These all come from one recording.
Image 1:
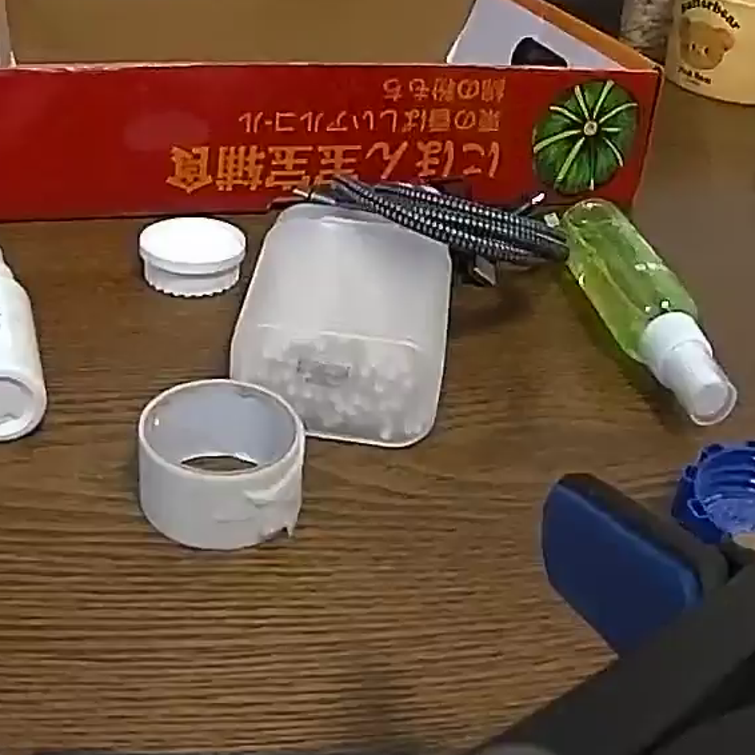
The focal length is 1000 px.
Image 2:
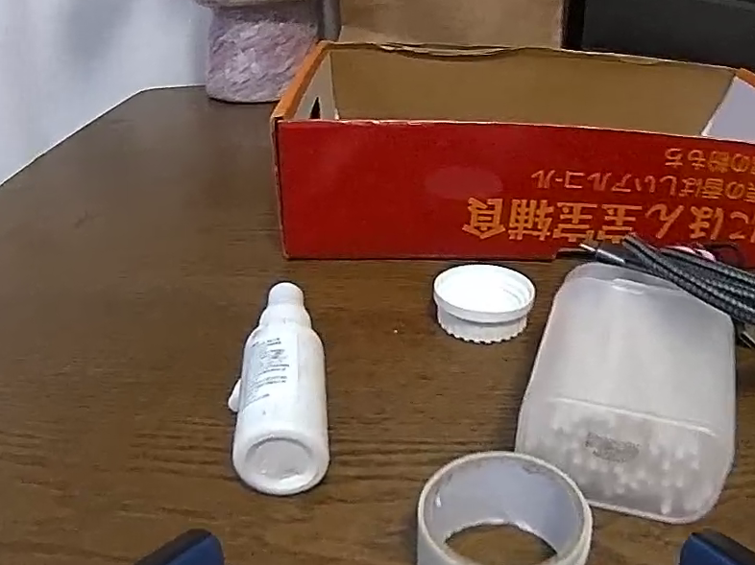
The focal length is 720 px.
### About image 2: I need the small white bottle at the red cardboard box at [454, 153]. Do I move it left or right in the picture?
Right.

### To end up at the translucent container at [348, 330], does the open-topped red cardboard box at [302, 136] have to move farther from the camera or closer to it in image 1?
Closer.

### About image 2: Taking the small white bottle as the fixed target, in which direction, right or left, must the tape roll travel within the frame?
Left.

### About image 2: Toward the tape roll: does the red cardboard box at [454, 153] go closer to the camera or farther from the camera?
Closer.

